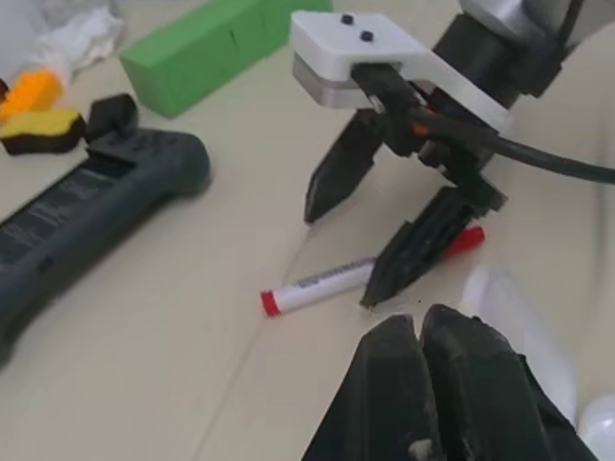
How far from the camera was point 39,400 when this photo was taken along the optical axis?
0.365 metres

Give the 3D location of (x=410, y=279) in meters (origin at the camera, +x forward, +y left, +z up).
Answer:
(0.325, -0.053, -0.025)

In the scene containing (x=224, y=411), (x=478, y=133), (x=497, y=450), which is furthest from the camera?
(x=224, y=411)

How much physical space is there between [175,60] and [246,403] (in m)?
0.328

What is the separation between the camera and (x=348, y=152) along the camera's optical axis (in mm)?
369

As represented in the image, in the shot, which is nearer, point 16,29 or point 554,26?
point 554,26

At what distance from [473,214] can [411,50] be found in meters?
0.093

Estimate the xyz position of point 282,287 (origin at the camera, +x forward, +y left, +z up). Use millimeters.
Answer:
(360, 14, -32)

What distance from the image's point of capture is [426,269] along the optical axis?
32.8 cm

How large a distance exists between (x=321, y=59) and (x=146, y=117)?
0.359m

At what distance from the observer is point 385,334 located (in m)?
0.084

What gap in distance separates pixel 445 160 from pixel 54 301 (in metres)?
0.272

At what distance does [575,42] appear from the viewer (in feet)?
0.923

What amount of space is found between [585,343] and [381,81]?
6.03 inches

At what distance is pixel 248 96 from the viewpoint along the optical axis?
55.5 cm

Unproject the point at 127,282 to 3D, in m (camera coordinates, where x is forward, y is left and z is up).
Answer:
(0.419, 0.114, -0.034)

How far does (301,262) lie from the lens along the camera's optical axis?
1.265 ft

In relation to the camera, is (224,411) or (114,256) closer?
(224,411)

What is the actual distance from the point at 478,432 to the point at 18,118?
24.28 inches

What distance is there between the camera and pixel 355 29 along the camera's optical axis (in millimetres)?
268

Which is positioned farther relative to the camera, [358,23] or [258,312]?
[258,312]

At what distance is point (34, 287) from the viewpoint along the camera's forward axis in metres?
0.404

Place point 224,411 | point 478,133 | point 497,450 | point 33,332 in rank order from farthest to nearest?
point 33,332 → point 224,411 → point 478,133 → point 497,450
